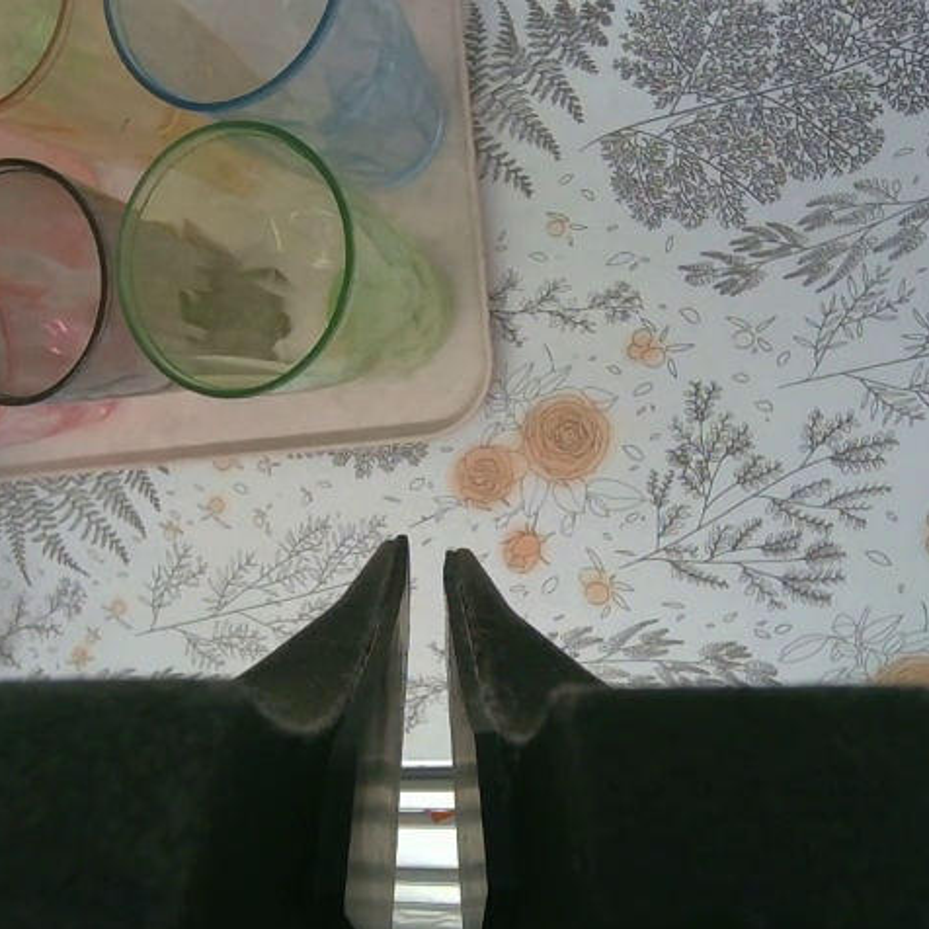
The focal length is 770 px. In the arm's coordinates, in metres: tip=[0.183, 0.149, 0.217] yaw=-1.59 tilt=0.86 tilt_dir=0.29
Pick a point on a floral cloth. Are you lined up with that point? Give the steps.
Floral cloth: at (758, 449)
Where the gripper would land if lowered vertically: (589, 481)
Offset right in the picture ≈ 0.070 m
Offset up in the picture ≈ 0.015 m
Picture right, in the arm's axes = (cos(yaw), sin(yaw)) = (cos(-1.59), sin(-1.59)) = (-0.019, -1.000)
Picture up, in the arm's axes = (-sin(yaw), cos(yaw)) = (1.000, -0.019)
Move = offset right · picture right + offset up · picture up = 0.070 · (-0.019, -1.000) + 0.015 · (1.000, -0.019) = (0.014, -0.070) m
Goal = tip + move = (0.183, 0.149) + (0.014, -0.070) = (0.197, 0.079) m
Length of the move = √(0.014² + (-0.070)²) = 0.071 m
Lined up (within 0.02 m)? 0.071 ≥ 0.02, so no
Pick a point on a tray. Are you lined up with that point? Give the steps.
Tray: at (151, 430)
Where the gripper would land if lowered vertically: (589, 481)
Offset right in the picture ≈ -0.231 m
Offset up in the picture ≈ 0.022 m
Picture right, in the arm's axes = (cos(yaw), sin(yaw)) = (cos(-1.59), sin(-1.59)) = (-0.019, -1.000)
Picture up, in the arm's axes = (-sin(yaw), cos(yaw)) = (1.000, -0.019)
Move = offset right · picture right + offset up · picture up = -0.231 · (-0.019, -1.000) + 0.022 · (1.000, -0.019) = (0.026, 0.231) m
Goal = tip + move = (0.183, 0.149) + (0.026, 0.231) = (0.209, 0.380) m
Length of the move = √(0.026² + 0.231²) = 0.232 m
Lined up (within 0.02 m)? 0.232 ≥ 0.02, so no
